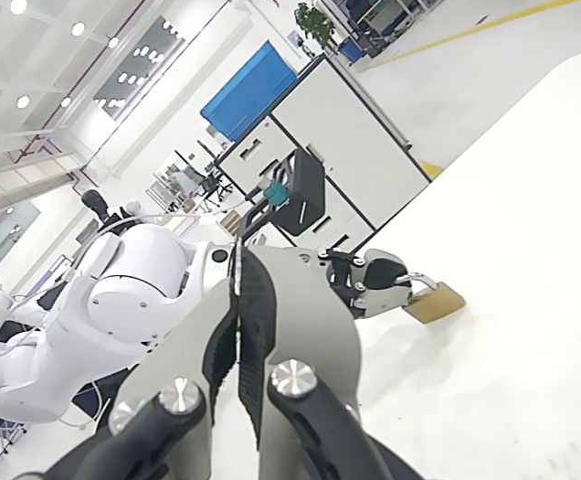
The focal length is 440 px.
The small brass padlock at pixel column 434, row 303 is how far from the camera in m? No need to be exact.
0.4m
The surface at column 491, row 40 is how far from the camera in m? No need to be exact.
3.8m
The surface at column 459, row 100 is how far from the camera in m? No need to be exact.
3.4m
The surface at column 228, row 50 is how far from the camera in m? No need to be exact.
6.3m
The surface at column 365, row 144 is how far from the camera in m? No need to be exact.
2.4m
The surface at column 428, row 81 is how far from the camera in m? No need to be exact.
4.3m
